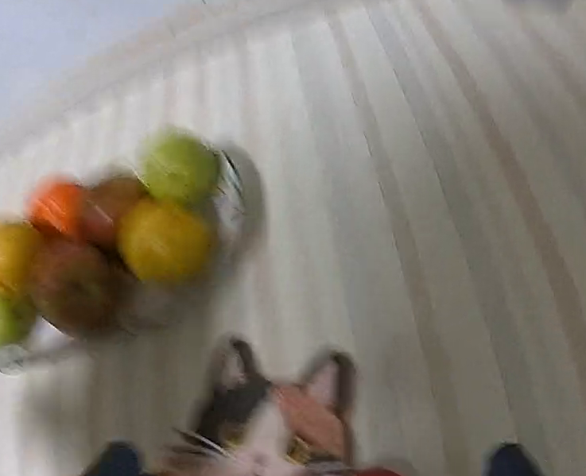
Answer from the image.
Q1. Depth to the surface at (318, 61), please. Answer in millimeters. Roughly is fine. Just the number.
A1. 421

Q2. Depth estimate for the surface at (437, 188), please. Answer in millimeters. Roughly is fine. Just the number.
A2. 317

Q3. how far away is the surface at (357, 226) from the camera in this shot
Answer in millimeters. Roughly is fine. Just the number.
A3. 323

Q4. Tell me the distance between the camera and the surface at (99, 106). Answer in millimeters. Roughly is fine. Just the number.
A4. 512

Q5. Between the surface at (397, 338) and the surface at (318, 61), how far is it? Answer in millimeters. Roughly is fine. Just the number.
A5. 264

Q6. What is the distance between the camera and the surface at (533, 1)? Answer in millimeters. Roughly is fine. Just the number.
A6. 385

